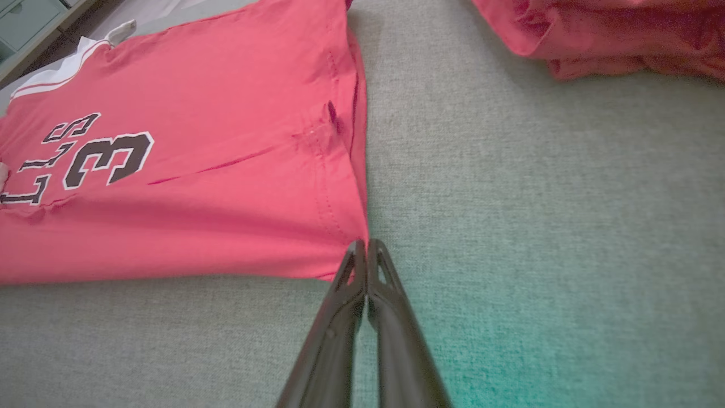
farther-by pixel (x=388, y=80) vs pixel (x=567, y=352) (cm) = 6.7
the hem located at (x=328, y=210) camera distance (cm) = 12.0
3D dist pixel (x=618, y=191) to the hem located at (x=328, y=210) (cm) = 11.9
